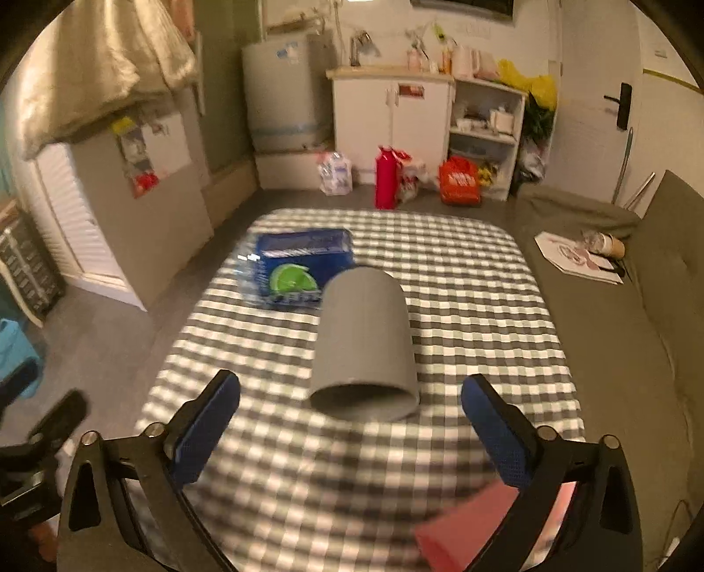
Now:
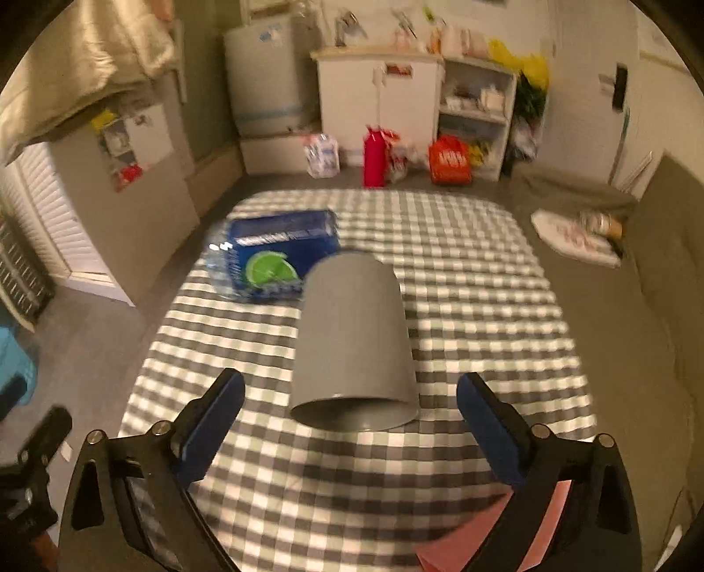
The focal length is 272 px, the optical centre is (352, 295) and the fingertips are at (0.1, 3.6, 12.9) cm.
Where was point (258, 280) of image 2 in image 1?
[282, 288]
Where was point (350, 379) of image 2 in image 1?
[361, 375]
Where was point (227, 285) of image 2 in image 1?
[251, 293]
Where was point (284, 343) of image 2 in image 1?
[302, 345]
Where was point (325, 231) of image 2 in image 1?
[342, 248]
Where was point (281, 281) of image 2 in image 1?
[302, 290]
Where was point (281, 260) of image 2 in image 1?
[303, 272]
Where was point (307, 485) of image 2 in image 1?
[318, 468]
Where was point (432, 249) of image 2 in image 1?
[436, 267]
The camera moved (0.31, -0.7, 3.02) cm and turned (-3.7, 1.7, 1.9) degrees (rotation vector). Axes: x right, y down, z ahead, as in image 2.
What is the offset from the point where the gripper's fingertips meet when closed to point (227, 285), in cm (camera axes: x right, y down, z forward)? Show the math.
In image 1: (251, 293)
Lens distortion: too large to triangulate
Depth by eye ≈ 21.1 cm
Right of the camera ≈ -10.5 cm
Down from the camera ≈ -0.8 cm
Offset = (right, down, depth) − fingertips = (-10.5, -0.8, 21.1) − (0.1, 3.6, 12.9) = (-10.6, -4.4, 8.2) cm
Is that point where the fingertips would close? no
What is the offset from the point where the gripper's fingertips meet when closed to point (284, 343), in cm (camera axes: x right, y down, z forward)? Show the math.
In image 1: (302, 345)
Lens distortion: small
Corrected for the turn = (302, 345) rotated by (3.7, -1.7, -1.9) degrees = (296, 329)
Shift in y = 329 − 343 = -14 px
Pixels from centre = 329 − 295 = 34 px
Depth = (focal length × move down − pixels from centre × move ahead) / shift = (272 × (-0.7) − 34 × 3.02) / (-14) = (-190.4 − 102.68) / (-14) = -293.08 / (-14) = 20.9 cm
Right of the camera ≈ -5.4 cm
Down from the camera ≈ 3.8 cm
Offset = (right, down, depth) − fingertips = (-5.4, 3.8, 20.9) − (0.1, 3.6, 12.9) = (-5.5, 0.2, 8.0) cm
Is that point where the fingertips would close? no
